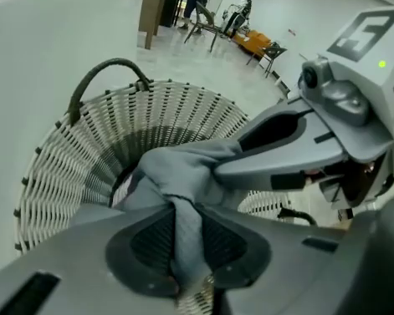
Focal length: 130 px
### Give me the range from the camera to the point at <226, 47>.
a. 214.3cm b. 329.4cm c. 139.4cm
a. 214.3cm

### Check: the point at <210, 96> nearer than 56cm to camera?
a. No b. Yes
b. Yes

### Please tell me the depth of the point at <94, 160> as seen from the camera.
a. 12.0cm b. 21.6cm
b. 21.6cm

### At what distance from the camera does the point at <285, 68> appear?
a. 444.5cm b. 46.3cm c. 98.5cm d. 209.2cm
d. 209.2cm

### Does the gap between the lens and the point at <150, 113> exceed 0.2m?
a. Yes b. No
a. Yes

